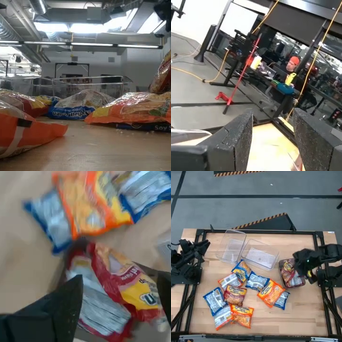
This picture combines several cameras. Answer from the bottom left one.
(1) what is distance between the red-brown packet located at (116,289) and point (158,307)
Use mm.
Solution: 61 millimeters
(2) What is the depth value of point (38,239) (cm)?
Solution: 30.5 centimeters
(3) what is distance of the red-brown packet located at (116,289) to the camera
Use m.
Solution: 0.203 meters
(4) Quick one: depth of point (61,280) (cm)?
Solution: 29.7 centimeters
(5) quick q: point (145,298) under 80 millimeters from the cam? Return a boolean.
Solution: false
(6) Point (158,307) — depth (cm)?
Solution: 19.3 centimeters
